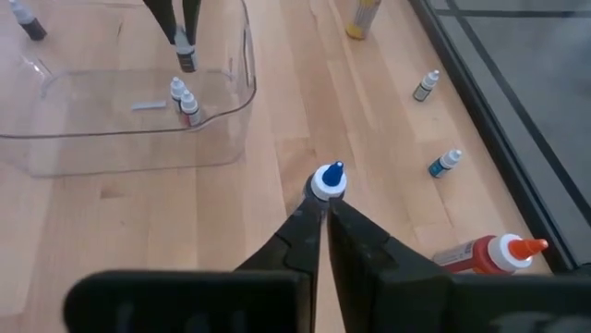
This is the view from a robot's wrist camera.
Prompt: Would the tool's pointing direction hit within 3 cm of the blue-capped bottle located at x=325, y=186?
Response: No

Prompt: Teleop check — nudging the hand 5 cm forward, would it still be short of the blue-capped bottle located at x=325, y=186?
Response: Yes

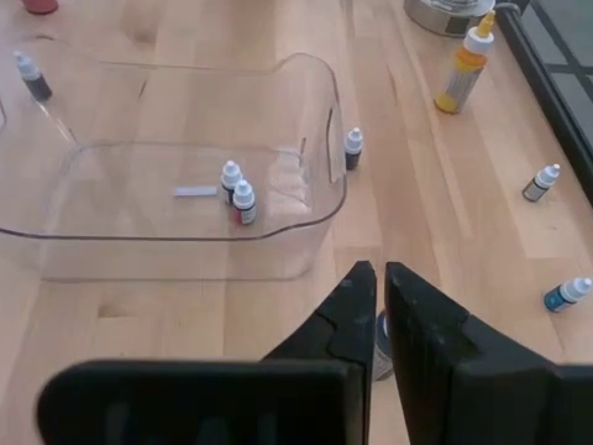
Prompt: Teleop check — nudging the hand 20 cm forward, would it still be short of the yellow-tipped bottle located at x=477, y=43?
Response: Yes

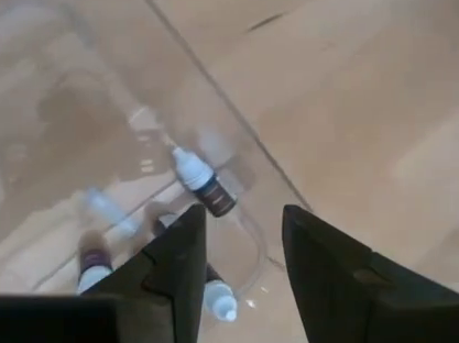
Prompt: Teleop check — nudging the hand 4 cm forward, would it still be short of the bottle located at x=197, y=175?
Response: Yes

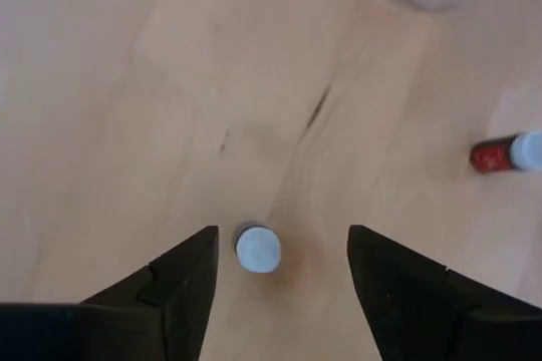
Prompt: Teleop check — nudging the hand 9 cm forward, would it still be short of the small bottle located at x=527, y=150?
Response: No

